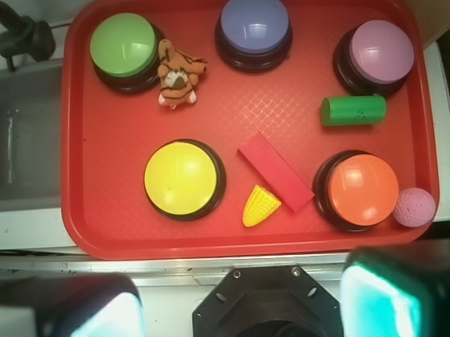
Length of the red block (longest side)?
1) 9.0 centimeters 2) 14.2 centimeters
1

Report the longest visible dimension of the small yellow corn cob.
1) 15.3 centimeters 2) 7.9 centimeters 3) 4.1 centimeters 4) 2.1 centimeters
3

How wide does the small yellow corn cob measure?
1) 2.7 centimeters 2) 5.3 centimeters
1

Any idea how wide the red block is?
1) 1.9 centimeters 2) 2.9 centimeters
2

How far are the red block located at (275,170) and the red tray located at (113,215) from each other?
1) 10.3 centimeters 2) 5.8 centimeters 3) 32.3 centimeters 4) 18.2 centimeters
4

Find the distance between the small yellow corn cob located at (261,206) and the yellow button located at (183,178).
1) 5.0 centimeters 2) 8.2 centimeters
2

